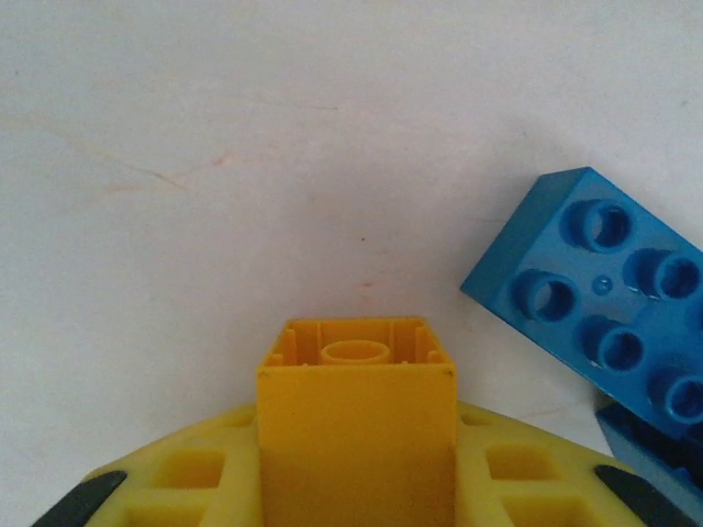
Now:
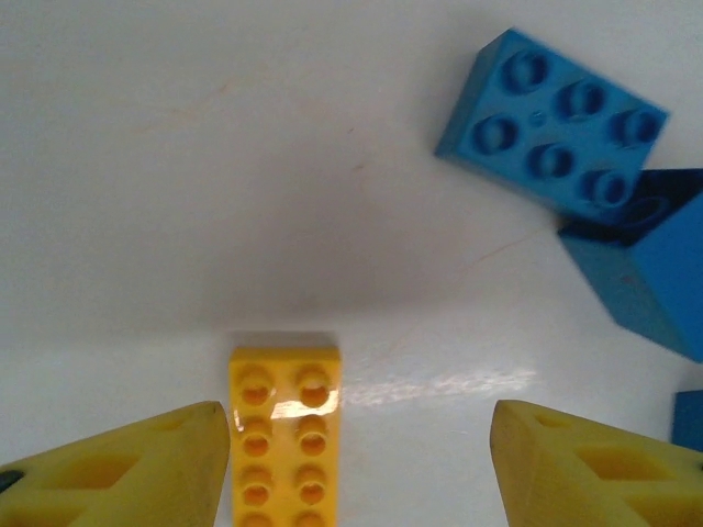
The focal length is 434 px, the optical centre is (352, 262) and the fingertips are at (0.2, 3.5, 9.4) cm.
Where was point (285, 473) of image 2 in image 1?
out of view
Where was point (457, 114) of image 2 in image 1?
[498, 250]
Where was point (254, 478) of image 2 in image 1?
out of view
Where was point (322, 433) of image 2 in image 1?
out of view
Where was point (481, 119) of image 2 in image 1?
[529, 269]
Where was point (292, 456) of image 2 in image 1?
out of view
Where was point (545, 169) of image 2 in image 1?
[602, 355]
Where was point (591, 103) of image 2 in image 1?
[678, 284]
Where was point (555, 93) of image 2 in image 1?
[632, 260]
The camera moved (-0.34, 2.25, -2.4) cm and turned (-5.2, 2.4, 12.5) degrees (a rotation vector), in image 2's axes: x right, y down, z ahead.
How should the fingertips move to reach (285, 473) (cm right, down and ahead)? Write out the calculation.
Same point in image 1: out of view, so can't triangulate
Depth: about 12.7 cm
Right of the camera = (x - centre x) * depth / focal length = (285 - 352) * 12.7 / 434 = -2.0 cm
Down from the camera = (y - centre y) * depth / focal length = (473 - 262) * 12.7 / 434 = 6.2 cm
From the fingertips = (right, down, depth) - fingertips = (-2.0, 6.2, 12.7) - (0.2, 3.5, 9.4) = (-2.2, 2.7, 3.3) cm
Between the fingers? no
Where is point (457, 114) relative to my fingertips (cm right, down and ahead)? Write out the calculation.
Same point in image 1: (498, 250)
Lens distortion: small
With the camera's turn undone = (498, 250) rotated by (5.2, -2.4, -12.5) degrees = (469, 182)
Shift in y = 182 - 114 = 68 px
Pixels from centre = 182 - 262 = -80 px
Depth = (focal length * move down - pixels from centre * move ahead) / shift = (434 * 2.25 - (-80) * (-2.4)) / 68 = (976.5 - 192) / 68 = 784.5 / 68 = 11.5 cm
Right of the camera = (x - centre x) * depth / focal length = (457 - 352) * 11.5 / 434 = 2.8 cm
Down from the camera = (y - centre y) * depth / focal length = (114 - 262) * 11.5 / 434 = -3.9 cm
From the fingertips = (right, down, depth) - fingertips = (2.8, -3.9, 11.5) - (0.2, 3.5, 9.4) = (2.6, -7.4, 2.1) cm
Between the fingers? no
